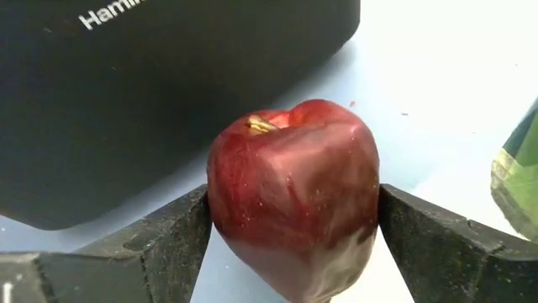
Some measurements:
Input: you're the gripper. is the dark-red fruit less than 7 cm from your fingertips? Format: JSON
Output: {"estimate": true}
